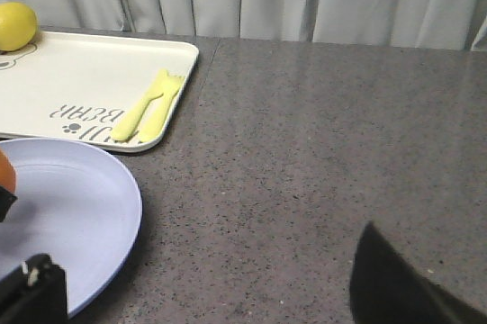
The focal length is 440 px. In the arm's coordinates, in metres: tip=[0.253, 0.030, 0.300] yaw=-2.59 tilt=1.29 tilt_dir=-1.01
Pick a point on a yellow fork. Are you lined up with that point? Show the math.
Yellow fork: pixel (146, 103)
Spot straight below the gripper: below the image
Gap right in the image ≈ -0.072 m
Gap up in the image ≈ 0.398 m
Image right, in the arm's axes = (cos(yaw), sin(yaw)) = (cos(-2.59), sin(-2.59)) = (-0.852, -0.524)
Image up, in the arm's axes = (-sin(yaw), cos(yaw)) = (0.524, -0.852)
Move = gap right × image right + gap up × image up = -0.072 × (-0.852, -0.524) + 0.398 × (0.524, -0.852) = (0.270, -0.301) m
New position = tip + move = (0.253, 0.030) + (0.270, -0.301) = (0.523, -0.271) m
Distance to move = √(0.270² + (-0.301)²) = 0.404 m
Lined up (within 0.02 m)? 0.404 ≥ 0.02, so no
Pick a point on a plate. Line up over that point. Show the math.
Plate: pixel (81, 216)
Spot straight below the gripper: below the image
Gap right in the image ≈ -0.114 m
Gap up in the image ≈ 0.212 m
Image right, in the arm's axes = (cos(yaw), sin(yaw)) = (cos(-2.59), sin(-2.59)) = (-0.852, -0.524)
Image up, in the arm's axes = (-sin(yaw), cos(yaw)) = (0.524, -0.852)
Move = gap right × image right + gap up × image up = -0.114 × (-0.852, -0.524) + 0.212 × (0.524, -0.852) = (0.208, -0.121) m
New position = tip + move = (0.253, 0.030) + (0.208, -0.121) = (0.461, -0.091) m
Distance to move = √(0.208² + (-0.121)²) = 0.241 m
Lined up before moving (within 0.02 m)? 0.241 ≥ 0.02, so no
